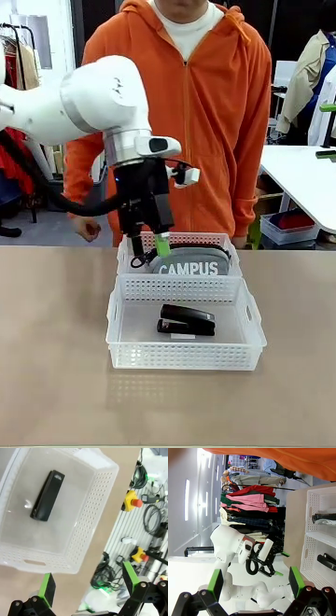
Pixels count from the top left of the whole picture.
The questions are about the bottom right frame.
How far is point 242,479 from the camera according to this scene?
317.6 centimetres

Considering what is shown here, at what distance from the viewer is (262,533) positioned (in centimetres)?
212.5

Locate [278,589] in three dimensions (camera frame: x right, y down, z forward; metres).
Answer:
(0.213, 0.471, 0.946)

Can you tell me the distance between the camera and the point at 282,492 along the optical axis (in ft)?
9.183

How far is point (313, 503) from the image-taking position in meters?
0.560

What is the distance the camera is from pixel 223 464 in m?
5.638

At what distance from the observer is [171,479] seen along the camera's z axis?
2.092 meters

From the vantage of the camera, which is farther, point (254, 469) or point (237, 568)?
point (254, 469)

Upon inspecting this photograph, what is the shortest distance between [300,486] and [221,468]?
484.9 cm

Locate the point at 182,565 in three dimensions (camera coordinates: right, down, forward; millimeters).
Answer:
(-1129, 538, 1812)

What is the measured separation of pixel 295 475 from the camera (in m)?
2.333

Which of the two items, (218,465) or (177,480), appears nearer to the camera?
(177,480)

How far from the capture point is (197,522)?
4.102 m

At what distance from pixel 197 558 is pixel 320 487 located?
2059mm

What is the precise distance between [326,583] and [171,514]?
2.732 metres

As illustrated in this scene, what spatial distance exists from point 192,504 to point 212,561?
2478 mm

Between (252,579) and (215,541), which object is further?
(252,579)
